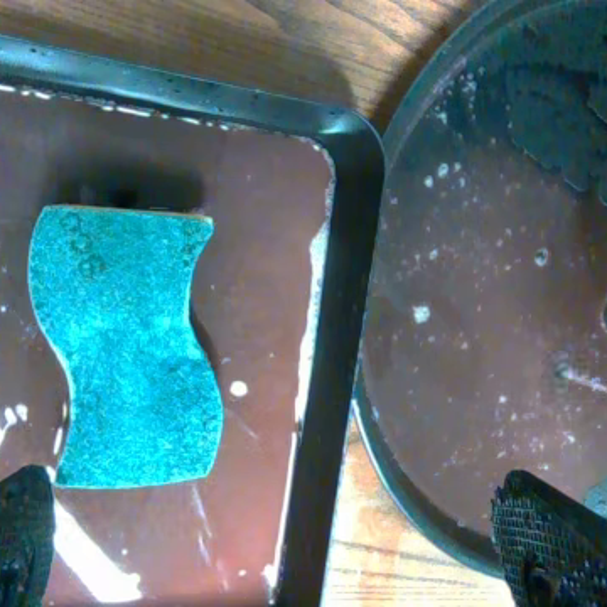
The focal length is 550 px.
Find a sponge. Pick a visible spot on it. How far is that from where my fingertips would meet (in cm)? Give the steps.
Where the fingertips would meet: at (268, 498), depth ≈ 9.5 cm
Sponge: at (123, 344), depth ≈ 22.1 cm
Ahead = object depth - fingertip depth = 22.1 - 9.5 = 12.6 cm
Right of the fingertips ≈ -5.9 cm
Down from the fingertips ≈ -1.8 cm
Distance = sqrt(ahead^2 + right^2 + down^2) = sqrt(12.6^2 + (-5.9)^2 + (-1.8)^2) = 14.0 cm
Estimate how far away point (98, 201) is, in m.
0.237
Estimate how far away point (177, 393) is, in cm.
23.2
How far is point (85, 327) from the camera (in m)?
0.215
